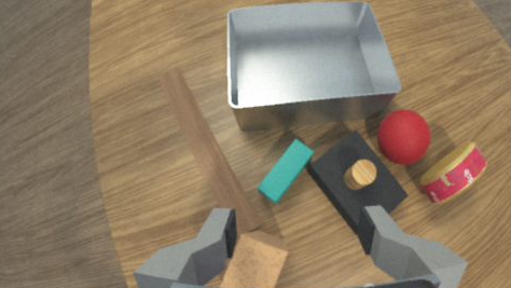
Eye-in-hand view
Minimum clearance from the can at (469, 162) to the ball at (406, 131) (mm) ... 22
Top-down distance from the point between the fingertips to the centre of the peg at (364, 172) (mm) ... 86
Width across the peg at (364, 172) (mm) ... 25
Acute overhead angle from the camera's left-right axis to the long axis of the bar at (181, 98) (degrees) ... 60
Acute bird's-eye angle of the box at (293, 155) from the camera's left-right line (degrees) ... 51
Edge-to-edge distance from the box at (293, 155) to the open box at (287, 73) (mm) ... 27
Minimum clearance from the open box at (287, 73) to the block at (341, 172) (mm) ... 25
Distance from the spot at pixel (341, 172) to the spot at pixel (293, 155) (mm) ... 55
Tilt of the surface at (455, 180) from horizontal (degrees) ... 40
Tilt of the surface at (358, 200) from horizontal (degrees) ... 0
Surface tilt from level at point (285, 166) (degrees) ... 0
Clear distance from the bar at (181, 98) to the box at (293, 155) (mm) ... 15
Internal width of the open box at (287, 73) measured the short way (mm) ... 140
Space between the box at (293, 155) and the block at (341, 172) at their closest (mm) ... 4
